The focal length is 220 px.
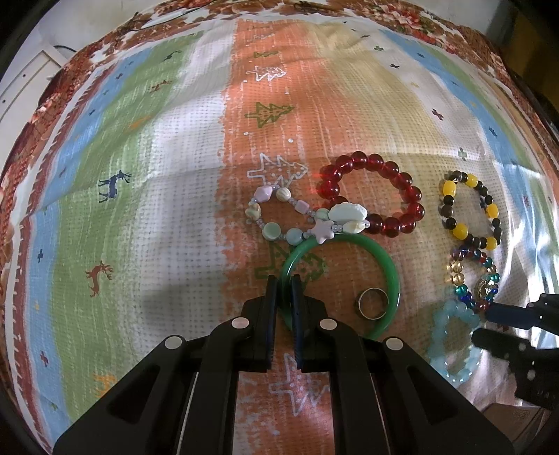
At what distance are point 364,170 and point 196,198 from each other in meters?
0.122

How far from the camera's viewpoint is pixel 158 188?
139 mm

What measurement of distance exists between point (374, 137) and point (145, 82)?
1.002 feet

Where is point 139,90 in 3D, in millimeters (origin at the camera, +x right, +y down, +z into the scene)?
(-195, -191, 196)

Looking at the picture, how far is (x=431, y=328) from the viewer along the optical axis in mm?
107

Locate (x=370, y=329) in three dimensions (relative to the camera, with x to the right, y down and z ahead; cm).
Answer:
(5.1, 5.8, 11.0)

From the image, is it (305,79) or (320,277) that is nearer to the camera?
(320,277)

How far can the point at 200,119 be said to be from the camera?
16.4 centimetres

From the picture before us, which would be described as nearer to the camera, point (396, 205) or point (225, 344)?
point (225, 344)

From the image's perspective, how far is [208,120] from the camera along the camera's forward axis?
0.538 feet

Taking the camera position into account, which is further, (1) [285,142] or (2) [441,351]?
(1) [285,142]

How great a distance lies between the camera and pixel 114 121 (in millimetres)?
174

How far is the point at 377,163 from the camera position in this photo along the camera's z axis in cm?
14.4

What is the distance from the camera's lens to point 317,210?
0.443 feet

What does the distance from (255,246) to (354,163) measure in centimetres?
9.2

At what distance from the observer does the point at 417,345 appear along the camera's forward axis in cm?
10.3

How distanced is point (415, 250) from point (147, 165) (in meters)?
0.215
